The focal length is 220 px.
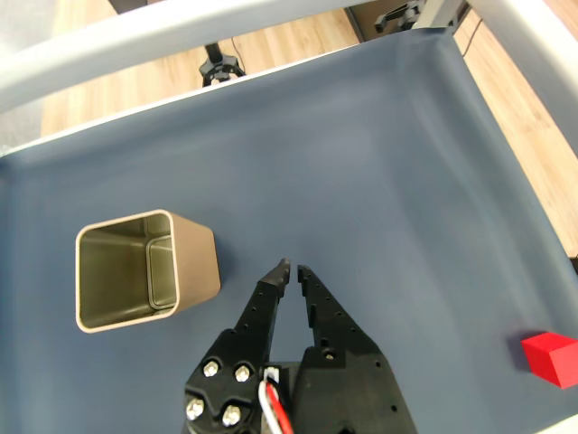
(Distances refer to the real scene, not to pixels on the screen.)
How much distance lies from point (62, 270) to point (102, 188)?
0.312ft

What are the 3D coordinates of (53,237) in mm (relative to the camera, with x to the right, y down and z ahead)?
(-250, 22, 240)

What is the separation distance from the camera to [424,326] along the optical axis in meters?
0.20

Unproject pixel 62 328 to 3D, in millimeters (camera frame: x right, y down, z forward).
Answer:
(-218, 111, 217)

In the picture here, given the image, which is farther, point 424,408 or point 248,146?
point 248,146

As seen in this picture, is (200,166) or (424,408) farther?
(200,166)

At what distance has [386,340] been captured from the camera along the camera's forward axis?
0.651 feet

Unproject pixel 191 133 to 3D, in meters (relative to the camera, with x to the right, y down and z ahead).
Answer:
(-0.109, -0.100, 0.267)

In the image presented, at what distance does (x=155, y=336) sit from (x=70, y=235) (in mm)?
147

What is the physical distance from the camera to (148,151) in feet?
0.86

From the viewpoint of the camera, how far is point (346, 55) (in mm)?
263

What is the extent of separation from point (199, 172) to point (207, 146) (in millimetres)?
35

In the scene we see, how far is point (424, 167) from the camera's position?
243 mm

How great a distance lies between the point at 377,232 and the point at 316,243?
0.207ft

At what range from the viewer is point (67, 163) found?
0.862ft

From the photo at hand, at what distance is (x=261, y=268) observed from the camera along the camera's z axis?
8.68 inches

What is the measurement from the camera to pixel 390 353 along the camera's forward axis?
0.20 metres

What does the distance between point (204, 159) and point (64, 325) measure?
8.62 inches

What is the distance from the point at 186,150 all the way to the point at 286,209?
0.14 metres

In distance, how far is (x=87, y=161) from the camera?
0.26m
